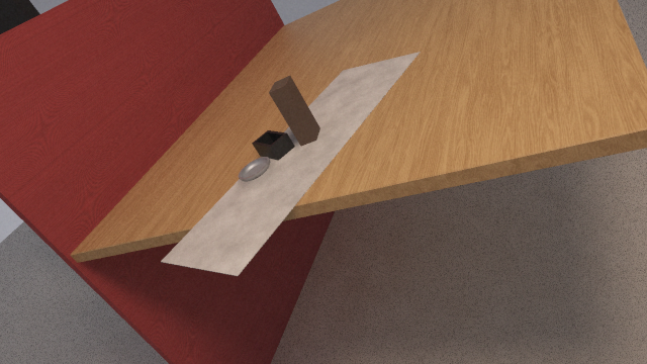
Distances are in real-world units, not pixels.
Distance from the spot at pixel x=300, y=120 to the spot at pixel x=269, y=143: 0.131 m
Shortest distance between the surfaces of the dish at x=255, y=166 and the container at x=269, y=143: 0.007 m
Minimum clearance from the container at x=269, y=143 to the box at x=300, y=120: 0.017 m
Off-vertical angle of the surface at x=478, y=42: 90 degrees
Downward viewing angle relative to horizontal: 27 degrees
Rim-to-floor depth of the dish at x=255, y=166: 0.010 m
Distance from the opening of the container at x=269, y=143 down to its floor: 0.028 m
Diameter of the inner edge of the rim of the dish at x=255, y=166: 0.064 m
